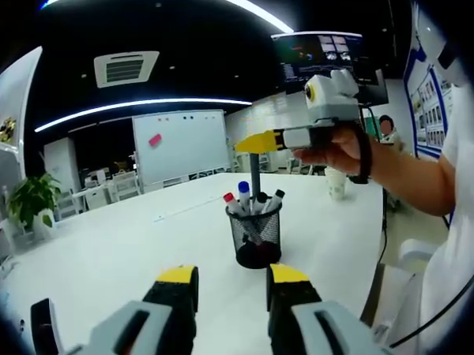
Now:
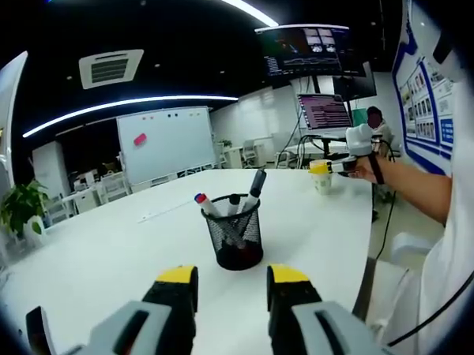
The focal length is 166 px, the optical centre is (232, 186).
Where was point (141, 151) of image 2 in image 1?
[156, 151]
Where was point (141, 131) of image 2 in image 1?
[157, 131]
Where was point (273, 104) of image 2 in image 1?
[286, 110]
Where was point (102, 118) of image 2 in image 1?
[116, 117]
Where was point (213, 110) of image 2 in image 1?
[227, 113]
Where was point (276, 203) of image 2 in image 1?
[291, 207]
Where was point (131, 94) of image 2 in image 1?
[146, 94]
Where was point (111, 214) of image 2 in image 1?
[124, 211]
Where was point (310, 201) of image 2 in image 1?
[324, 206]
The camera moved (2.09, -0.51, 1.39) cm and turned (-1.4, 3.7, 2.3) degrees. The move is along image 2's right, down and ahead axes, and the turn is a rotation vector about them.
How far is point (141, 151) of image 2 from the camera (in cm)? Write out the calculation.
Same point in image 1: (156, 151)
Lens distortion: too large to triangulate
Estimated depth ≈ 118.8 cm
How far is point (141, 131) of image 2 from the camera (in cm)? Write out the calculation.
Same point in image 1: (157, 131)
Lens distortion: too large to triangulate
Estimated depth ≈ 116.9 cm
